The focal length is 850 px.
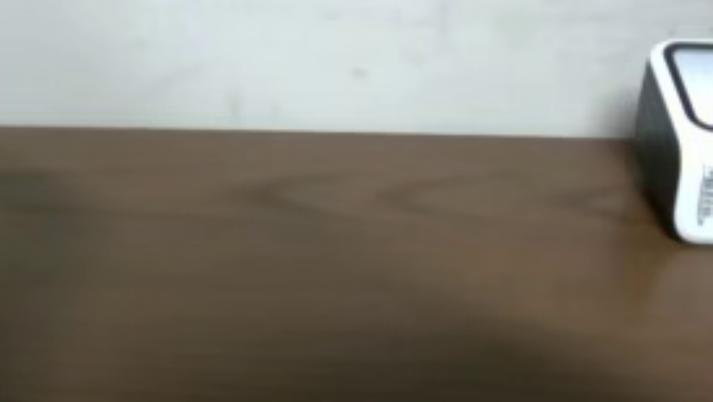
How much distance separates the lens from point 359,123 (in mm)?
606

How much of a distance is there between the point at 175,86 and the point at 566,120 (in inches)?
10.88

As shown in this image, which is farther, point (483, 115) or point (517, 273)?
point (483, 115)

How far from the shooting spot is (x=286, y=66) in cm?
58.8

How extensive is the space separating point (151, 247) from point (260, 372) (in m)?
0.126

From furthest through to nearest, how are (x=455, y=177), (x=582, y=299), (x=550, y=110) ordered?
(x=550, y=110)
(x=455, y=177)
(x=582, y=299)

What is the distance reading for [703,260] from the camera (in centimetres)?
46.4

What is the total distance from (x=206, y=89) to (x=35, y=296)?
22.5 cm

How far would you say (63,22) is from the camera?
575 mm

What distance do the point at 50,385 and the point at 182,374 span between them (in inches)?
2.18

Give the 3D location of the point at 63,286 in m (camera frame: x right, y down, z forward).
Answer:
(-0.147, 0.044, 0.425)

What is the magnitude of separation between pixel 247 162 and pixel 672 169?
26.5cm

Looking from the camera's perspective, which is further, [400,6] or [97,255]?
[400,6]

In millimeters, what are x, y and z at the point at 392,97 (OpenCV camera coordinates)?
(26, -71, 598)

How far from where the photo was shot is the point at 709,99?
488 millimetres

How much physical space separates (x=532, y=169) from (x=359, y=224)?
0.460ft

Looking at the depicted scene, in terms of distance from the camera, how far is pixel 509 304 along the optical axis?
422 mm

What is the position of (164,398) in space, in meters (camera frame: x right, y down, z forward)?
(-0.081, 0.084, 0.353)

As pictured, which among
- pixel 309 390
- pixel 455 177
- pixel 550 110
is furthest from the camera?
pixel 550 110

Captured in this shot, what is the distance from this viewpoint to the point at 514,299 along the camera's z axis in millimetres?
425

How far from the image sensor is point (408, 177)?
547mm

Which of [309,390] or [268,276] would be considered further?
[268,276]

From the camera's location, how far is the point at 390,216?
1.641 feet
